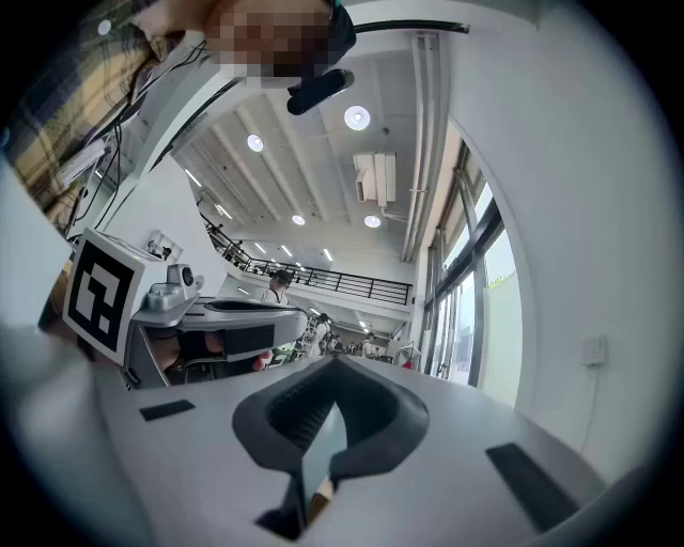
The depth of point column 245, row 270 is 19.1 ft.
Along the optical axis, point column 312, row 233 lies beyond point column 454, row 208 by 10.1 ft.
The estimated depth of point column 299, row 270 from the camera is 20.3 ft.
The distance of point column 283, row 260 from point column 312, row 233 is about 5.3 ft.
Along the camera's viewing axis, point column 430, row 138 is 7.6 ft out.
